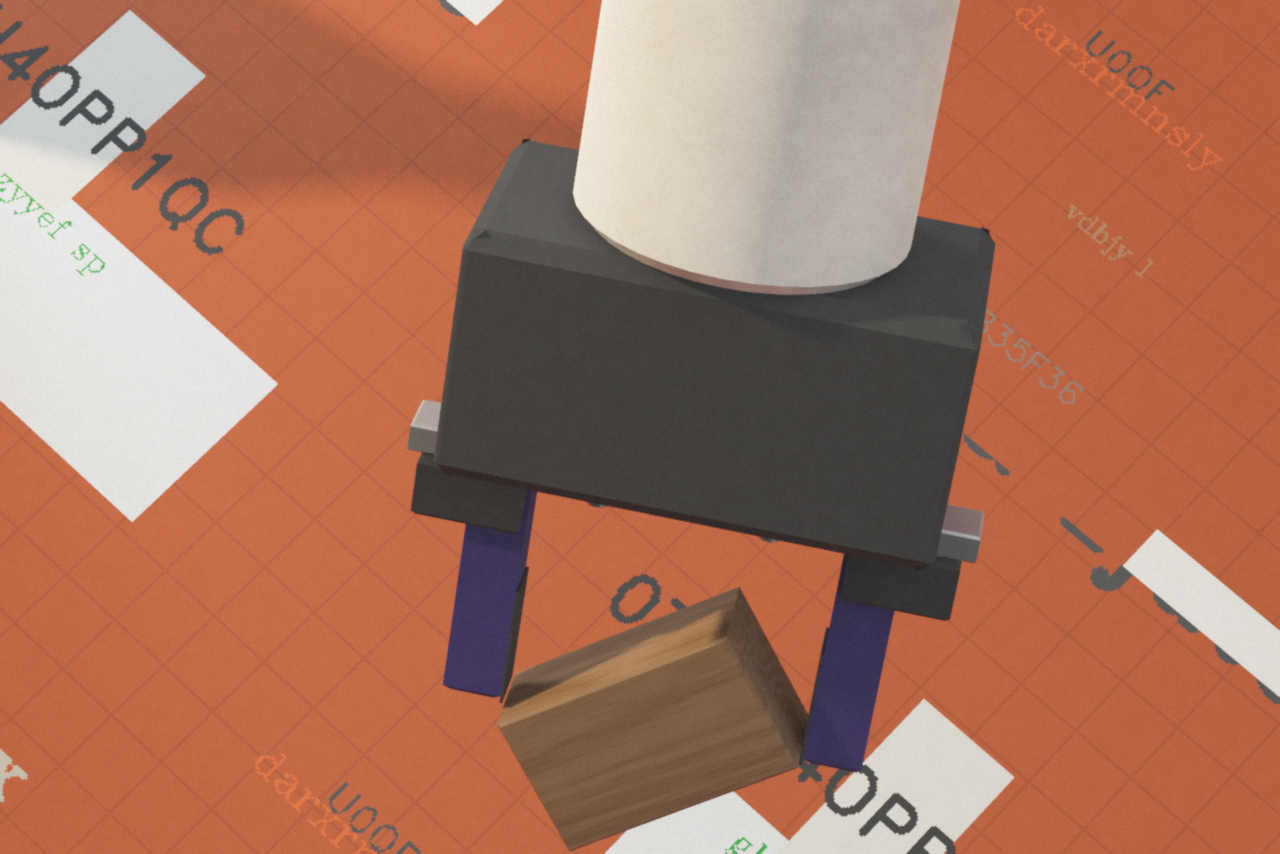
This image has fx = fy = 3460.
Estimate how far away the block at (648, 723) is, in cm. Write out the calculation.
Real size ≈ 5.7 cm
Edges: (524, 771), (784, 671)
Apparent size = √((784 − 524)² + (771 − 671)²) = 279 px
Distance = focal length × real size ÷ apparent size = 3460 × 5.7 ÷ 279 = 70.7 cm
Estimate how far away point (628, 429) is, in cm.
65.5
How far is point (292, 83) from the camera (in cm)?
100.5
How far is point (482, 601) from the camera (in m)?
0.700
